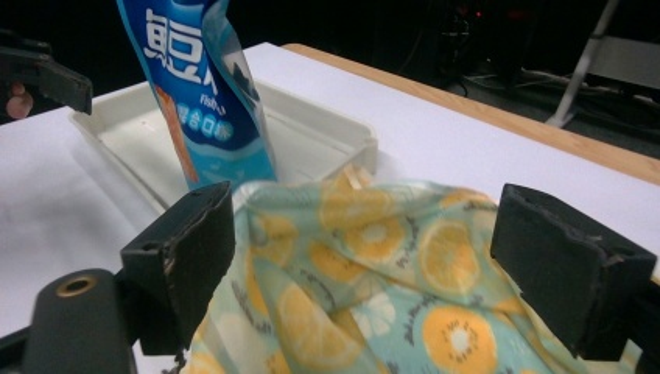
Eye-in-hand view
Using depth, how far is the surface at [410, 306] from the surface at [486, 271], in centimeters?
5.8 cm

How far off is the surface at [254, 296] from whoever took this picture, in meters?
0.158 m

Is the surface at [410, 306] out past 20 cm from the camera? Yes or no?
yes

